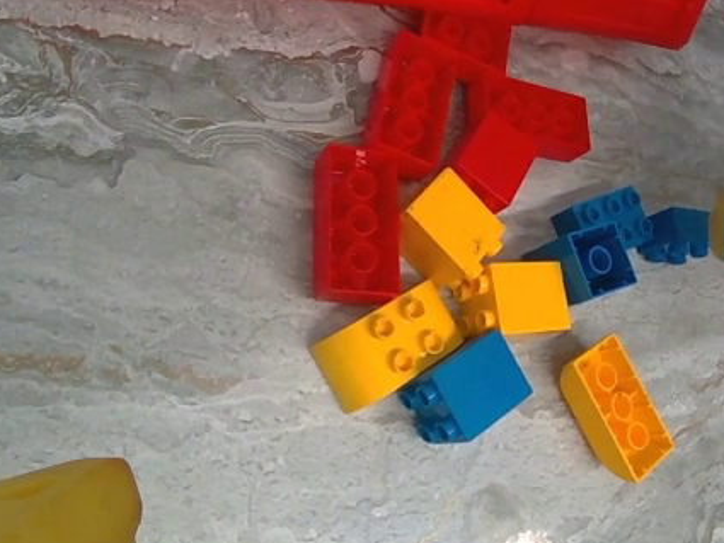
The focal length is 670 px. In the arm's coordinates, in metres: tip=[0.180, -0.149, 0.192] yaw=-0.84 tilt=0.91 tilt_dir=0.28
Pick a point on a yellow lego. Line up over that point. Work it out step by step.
Yellow lego: at (370, 360)
Spot straight below the gripper: (227, 485)
Offset right in the image ≈ 0.046 m
Offset up in the image ≈ 0.047 m
Image right, in the arm's axes = (cos(yaw), sin(yaw)) = (cos(-0.84), sin(-0.84)) = (0.667, -0.745)
Image up, in the arm's axes = (-sin(yaw), cos(yaw)) = (0.745, 0.667)
Move = offset right · image right + offset up · image up = 0.046 · (0.667, -0.745) + 0.047 · (0.745, 0.667) = (0.066, -0.003) m
Target = tip + move = (0.180, -0.149) + (0.066, -0.003) = (0.246, -0.152) m
Distance to move = √(0.066² + (-0.003)²) = 0.066 m
Lined up already (within 0.02 m)? 0.066 ≥ 0.02, so no
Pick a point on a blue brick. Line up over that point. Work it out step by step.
Blue brick: at (476, 385)
Spot straight below the gripper: (227, 485)
Offset right in the image ≈ 0.089 m
Offset up in the image ≈ 0.039 m
Image right, in the arm's axes = (cos(yaw), sin(yaw)) = (cos(-0.84), sin(-0.84)) = (0.667, -0.745)
Image up, in the arm's axes = (-sin(yaw), cos(yaw)) = (0.745, 0.667)
Move = offset right · image right + offset up · image up = 0.089 · (0.667, -0.745) + 0.039 · (0.745, 0.667) = (0.088, -0.040) m
Target = tip + move = (0.180, -0.149) + (0.088, -0.040) = (0.268, -0.189) m
Distance to move = √(0.088² + (-0.040)²) = 0.097 m
Lined up already (within 0.02 m)? 0.097 ≥ 0.02, so no
